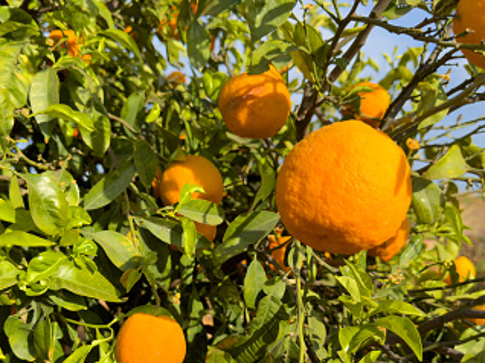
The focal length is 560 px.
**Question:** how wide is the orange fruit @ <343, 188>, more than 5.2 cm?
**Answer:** yes

